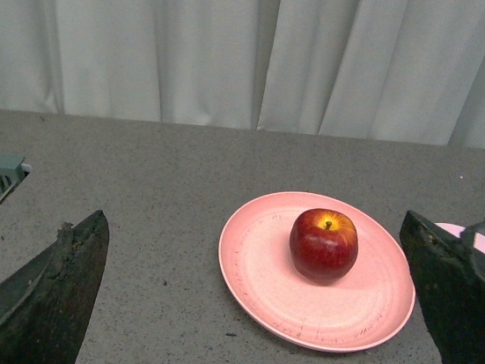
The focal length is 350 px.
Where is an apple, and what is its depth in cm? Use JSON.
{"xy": [323, 236], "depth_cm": 38.3}
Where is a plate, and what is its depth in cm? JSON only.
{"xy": [351, 315], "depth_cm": 38.4}
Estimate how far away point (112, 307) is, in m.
0.384
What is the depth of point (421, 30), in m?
0.607
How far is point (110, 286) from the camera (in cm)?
40.6
